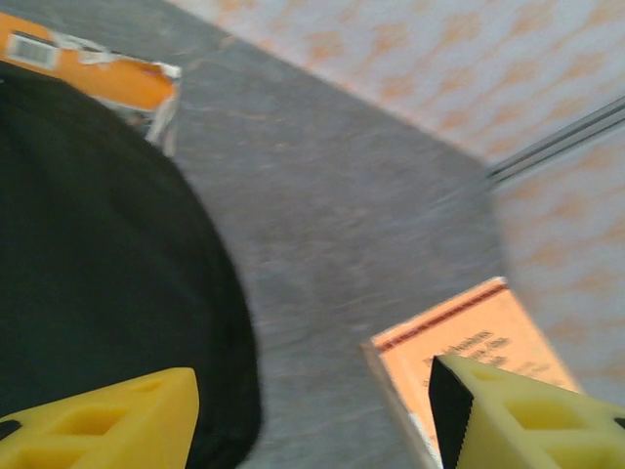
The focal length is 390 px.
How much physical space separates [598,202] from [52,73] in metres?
0.806

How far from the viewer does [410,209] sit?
0.587m

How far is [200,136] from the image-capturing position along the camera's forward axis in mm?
426

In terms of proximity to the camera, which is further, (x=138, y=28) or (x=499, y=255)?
(x=499, y=255)

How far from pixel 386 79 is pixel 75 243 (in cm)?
51.7

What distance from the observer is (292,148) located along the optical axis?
19.54 inches

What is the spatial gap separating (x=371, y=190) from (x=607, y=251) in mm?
424

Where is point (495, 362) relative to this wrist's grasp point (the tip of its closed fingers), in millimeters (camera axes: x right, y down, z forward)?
(107, 38, 126)

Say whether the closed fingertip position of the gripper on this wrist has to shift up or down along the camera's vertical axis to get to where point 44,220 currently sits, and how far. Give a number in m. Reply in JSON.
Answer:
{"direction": "up", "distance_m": 0.044}

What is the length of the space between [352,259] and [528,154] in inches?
20.18

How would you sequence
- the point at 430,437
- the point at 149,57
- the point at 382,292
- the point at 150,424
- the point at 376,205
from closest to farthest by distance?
the point at 150,424 < the point at 430,437 < the point at 149,57 < the point at 382,292 < the point at 376,205

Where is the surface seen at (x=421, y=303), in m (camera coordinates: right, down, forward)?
(0.156, 0.093, 0.526)

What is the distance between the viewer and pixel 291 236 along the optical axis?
17.53 inches

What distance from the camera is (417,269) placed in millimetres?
547

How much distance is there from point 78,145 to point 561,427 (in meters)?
0.305

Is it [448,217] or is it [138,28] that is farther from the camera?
[448,217]

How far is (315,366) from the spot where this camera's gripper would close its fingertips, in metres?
0.327

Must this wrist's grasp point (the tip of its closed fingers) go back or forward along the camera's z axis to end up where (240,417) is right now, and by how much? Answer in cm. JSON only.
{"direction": "forward", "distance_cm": 16.7}

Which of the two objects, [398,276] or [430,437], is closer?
[430,437]

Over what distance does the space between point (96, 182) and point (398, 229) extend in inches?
15.77

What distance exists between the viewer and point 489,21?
516mm

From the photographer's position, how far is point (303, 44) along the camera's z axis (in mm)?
549

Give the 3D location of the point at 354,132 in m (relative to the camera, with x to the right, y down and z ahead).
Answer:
(0.071, -0.155, 0.579)

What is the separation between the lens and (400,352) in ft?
0.699

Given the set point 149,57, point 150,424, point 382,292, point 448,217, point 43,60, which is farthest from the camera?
point 448,217

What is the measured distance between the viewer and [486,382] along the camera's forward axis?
7.7 centimetres

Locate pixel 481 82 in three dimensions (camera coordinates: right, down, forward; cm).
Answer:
(28.1, -24.6, 61.4)
